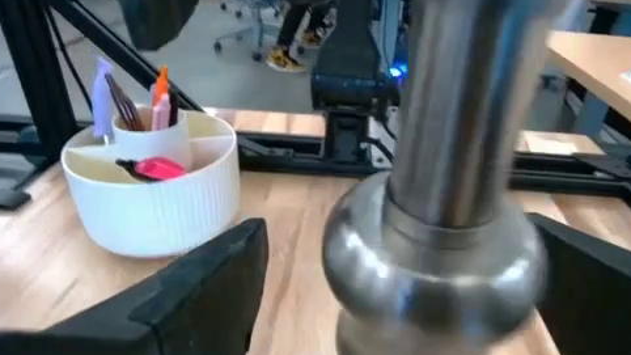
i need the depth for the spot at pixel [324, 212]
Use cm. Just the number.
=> 47.7
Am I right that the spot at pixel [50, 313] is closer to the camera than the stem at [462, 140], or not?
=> no
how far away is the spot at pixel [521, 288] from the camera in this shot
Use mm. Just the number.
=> 78
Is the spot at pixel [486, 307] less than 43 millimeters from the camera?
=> no
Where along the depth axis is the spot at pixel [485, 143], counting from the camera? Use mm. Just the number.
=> 70
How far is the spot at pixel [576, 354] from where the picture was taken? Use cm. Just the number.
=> 7.9
